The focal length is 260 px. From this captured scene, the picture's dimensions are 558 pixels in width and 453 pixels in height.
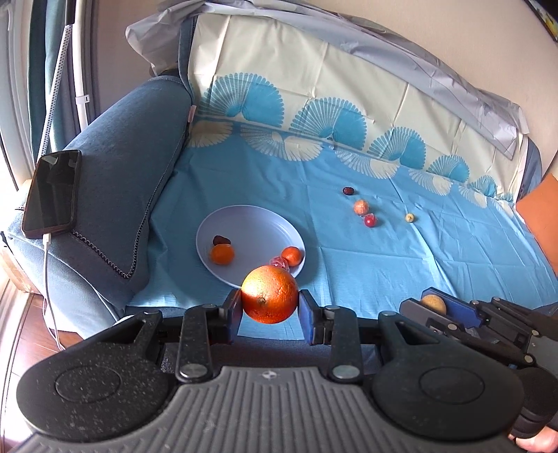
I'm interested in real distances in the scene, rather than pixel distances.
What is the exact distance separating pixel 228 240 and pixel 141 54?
0.649m

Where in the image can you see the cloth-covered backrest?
[349, 87]

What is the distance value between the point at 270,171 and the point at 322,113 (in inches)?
11.47

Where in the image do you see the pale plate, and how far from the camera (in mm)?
(256,220), 516 mm

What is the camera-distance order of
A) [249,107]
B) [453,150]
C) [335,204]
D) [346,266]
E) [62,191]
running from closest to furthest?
[62,191] < [346,266] < [335,204] < [249,107] < [453,150]

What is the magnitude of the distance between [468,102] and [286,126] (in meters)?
0.761

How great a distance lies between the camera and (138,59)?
28.99 inches

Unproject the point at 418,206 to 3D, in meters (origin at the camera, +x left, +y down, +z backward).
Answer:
(-0.462, -0.081, -0.723)

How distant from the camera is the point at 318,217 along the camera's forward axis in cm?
58.7

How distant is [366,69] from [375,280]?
65.6cm

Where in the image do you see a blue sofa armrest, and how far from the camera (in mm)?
[115,174], 337 mm

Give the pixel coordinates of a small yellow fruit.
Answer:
(410,218)

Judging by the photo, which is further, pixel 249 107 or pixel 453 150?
pixel 453 150

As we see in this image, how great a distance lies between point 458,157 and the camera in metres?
0.864

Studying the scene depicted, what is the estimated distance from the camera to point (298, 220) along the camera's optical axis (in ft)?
1.852

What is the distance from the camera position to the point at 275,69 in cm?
66.8

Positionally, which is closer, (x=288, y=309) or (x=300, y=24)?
(x=288, y=309)

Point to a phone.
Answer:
[52, 193]

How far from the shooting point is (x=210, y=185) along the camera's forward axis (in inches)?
22.80

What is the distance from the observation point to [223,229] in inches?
18.87

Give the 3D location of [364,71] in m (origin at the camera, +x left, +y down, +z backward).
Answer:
(-0.298, -0.519, -0.680)

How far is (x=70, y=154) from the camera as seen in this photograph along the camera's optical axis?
0.291 metres

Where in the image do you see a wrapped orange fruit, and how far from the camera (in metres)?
(361, 206), 0.608 metres
